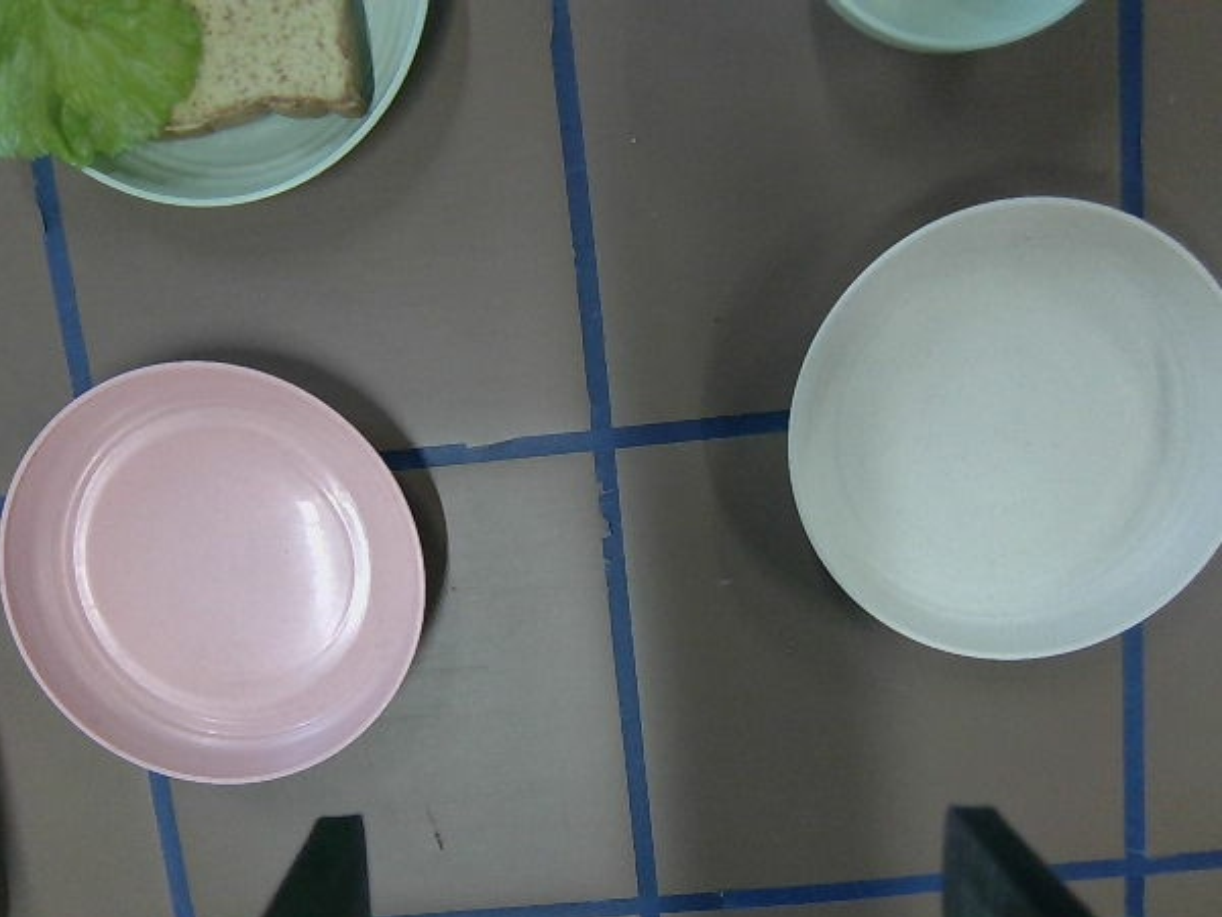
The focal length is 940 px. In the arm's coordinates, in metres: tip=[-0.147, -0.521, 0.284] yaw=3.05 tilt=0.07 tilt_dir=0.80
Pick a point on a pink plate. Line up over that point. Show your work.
Pink plate: pixel (214, 579)
Where the gripper would land: (631, 512)
Offset right in the image ≈ -0.204 m
Offset up in the image ≈ -0.034 m
Image right, in the arm's axes = (cos(yaw), sin(yaw)) = (cos(3.05), sin(3.05)) = (-0.996, 0.091)
Image up, in the arm's axes = (-sin(yaw), cos(yaw)) = (-0.091, -0.996)
Move = offset right · image right + offset up · image up = -0.204 · (-0.996, 0.091) + (-0.034) · (-0.091, -0.996) = (0.206, 0.015) m
New position = tip + move = (-0.147, -0.521) + (0.206, 0.015) = (0.059, -0.506) m
Length of the move = √(0.206² + 0.015²) = 0.207 m
Lined up before the move (within 0.02 m)? 0.207 ≥ 0.02, so no
